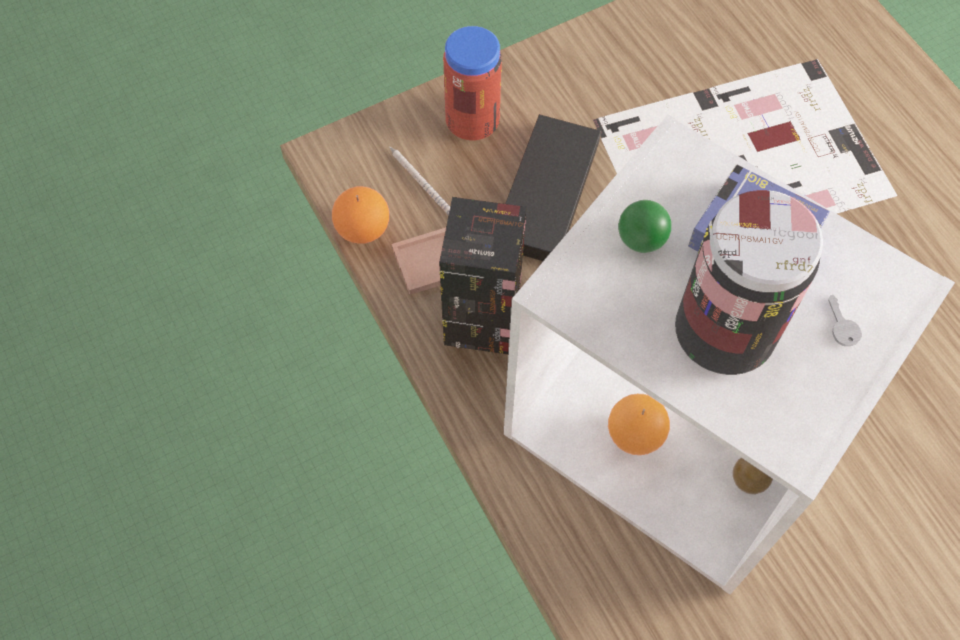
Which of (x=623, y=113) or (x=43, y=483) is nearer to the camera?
(x=623, y=113)

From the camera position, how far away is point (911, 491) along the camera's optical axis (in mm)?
1152

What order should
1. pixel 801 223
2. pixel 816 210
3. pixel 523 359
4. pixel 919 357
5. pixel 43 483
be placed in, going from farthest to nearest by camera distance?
pixel 43 483, pixel 919 357, pixel 523 359, pixel 816 210, pixel 801 223

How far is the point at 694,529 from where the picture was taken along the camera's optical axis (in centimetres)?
112.3

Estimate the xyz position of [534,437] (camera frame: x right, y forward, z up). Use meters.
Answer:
(0.056, 1.166, -0.121)

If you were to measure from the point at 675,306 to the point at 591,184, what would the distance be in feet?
1.44

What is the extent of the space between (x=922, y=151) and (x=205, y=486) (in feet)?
4.58

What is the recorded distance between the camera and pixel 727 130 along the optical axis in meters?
1.35

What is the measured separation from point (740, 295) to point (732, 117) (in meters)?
0.65

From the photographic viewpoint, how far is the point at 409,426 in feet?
7.13

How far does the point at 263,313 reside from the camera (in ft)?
7.49

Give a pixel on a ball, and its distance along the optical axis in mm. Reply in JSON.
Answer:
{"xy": [750, 478], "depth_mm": 1110}

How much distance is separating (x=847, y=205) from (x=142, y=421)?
55.93 inches

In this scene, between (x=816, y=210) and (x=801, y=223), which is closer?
(x=801, y=223)

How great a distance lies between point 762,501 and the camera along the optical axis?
3.729ft

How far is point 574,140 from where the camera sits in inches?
51.66

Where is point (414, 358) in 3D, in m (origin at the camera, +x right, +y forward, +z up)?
(-0.070, 1.216, -0.041)

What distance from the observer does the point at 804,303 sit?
905mm

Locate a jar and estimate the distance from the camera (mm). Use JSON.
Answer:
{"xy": [748, 281], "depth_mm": 749}
